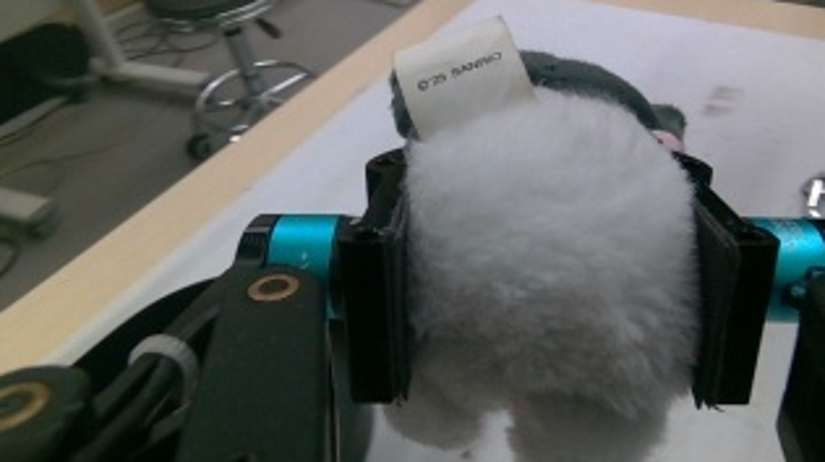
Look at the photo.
[request] gripper aperture needed for the paper label at (460, 71)?
(A) 10 cm (B) 21 cm (C) 2 cm (D) 5 cm
[reply] C
[request] Figure out whether the white fluff at (552, 277) or the paper label at (460, 71) is nearer the camera.
(A) the paper label (B) the white fluff
[reply] B
[request] Please compute the straight-line distance between the paper label at (460, 71) and the white fluff at (552, 277).
(A) 3 cm (B) 4 cm
[reply] B
